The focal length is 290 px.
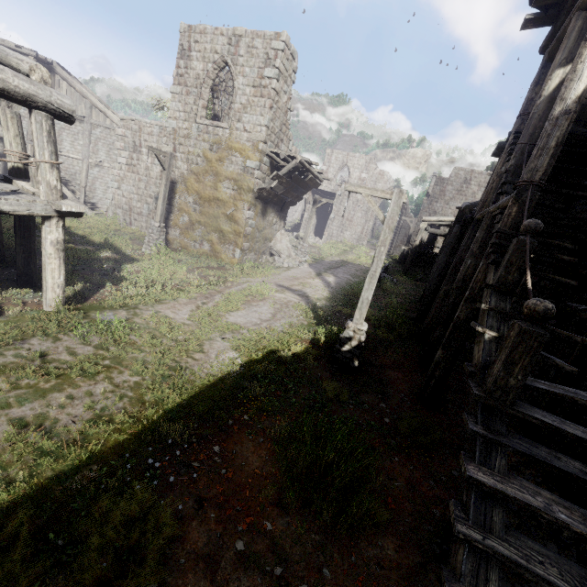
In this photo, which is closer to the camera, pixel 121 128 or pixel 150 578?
pixel 150 578

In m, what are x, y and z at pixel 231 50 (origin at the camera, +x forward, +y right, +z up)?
(14.59, -3.08, 12.06)

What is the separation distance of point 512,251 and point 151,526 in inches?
249

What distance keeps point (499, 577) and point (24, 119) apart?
1288 inches

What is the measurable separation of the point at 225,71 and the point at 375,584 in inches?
938

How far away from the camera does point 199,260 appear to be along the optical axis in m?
15.5

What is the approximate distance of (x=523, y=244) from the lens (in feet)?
15.9

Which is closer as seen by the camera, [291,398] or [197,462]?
[197,462]

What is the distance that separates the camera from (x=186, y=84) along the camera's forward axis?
15625 millimetres

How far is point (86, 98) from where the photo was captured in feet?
72.9

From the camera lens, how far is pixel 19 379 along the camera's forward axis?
4.70m

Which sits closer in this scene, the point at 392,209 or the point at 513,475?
the point at 513,475

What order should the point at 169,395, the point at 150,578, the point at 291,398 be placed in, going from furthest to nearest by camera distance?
the point at 291,398
the point at 169,395
the point at 150,578

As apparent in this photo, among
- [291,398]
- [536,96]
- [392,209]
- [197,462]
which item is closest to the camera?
[197,462]

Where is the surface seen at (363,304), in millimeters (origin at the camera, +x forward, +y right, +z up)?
(7801, 1865, -305)

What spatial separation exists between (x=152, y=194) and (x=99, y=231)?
396 centimetres

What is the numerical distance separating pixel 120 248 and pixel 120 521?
48.4 ft

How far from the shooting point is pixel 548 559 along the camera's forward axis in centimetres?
280

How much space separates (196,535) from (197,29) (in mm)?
20328

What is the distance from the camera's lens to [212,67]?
49.2 ft

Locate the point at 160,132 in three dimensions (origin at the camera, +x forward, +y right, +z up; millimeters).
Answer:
(18047, -8206, 9898)

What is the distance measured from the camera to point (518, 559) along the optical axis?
8.92 feet

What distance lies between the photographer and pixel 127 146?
61.8 feet
